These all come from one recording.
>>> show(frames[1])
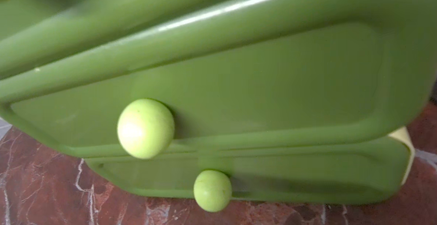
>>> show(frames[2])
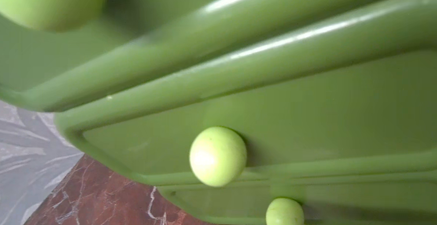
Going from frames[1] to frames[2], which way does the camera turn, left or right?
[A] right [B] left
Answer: B
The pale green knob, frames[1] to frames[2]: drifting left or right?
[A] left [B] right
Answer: B
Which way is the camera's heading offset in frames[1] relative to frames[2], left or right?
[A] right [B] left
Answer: A
